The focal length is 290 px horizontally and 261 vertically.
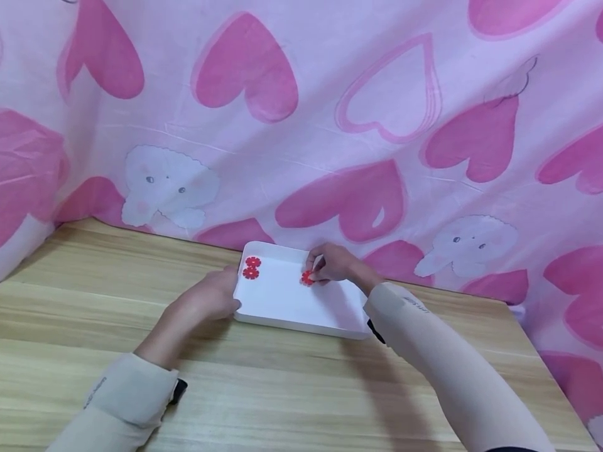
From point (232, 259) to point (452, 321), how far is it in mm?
478

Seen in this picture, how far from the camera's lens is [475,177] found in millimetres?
519

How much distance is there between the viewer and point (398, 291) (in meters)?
0.406

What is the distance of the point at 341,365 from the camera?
485mm

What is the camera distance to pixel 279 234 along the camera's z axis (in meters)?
0.591

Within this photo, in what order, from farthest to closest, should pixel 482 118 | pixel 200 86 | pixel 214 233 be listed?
1. pixel 214 233
2. pixel 482 118
3. pixel 200 86

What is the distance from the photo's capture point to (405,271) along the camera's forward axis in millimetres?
671

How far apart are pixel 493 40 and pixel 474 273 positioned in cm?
50.5

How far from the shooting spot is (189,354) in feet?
1.456

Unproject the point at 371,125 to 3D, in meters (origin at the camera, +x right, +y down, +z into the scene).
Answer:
(0.109, -0.175, 0.455)

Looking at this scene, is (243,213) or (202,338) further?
(243,213)

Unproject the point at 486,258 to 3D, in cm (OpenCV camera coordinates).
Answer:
(40.6, 7.9, 63.9)

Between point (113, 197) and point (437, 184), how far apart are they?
23.47 inches

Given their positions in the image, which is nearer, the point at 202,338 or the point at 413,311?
the point at 413,311

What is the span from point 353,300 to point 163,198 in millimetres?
424

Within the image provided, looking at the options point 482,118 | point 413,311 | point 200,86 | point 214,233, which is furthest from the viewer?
point 214,233

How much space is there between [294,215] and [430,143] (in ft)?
0.904

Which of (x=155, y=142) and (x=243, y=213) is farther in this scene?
(x=243, y=213)

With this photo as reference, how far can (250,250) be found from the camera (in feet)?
2.074

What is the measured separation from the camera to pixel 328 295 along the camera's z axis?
58.4 centimetres

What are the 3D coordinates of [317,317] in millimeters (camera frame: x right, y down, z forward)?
(28, 179, 518)

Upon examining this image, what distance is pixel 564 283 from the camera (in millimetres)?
652

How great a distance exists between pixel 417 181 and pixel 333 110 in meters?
0.209
